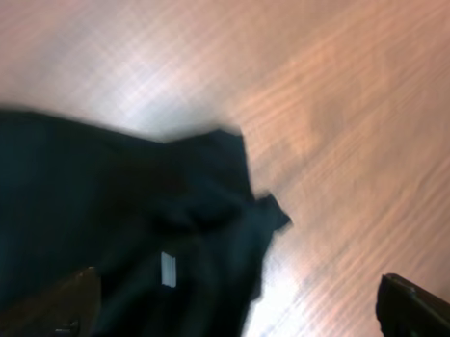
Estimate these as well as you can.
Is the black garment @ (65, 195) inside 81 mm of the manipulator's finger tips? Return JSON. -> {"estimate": false}
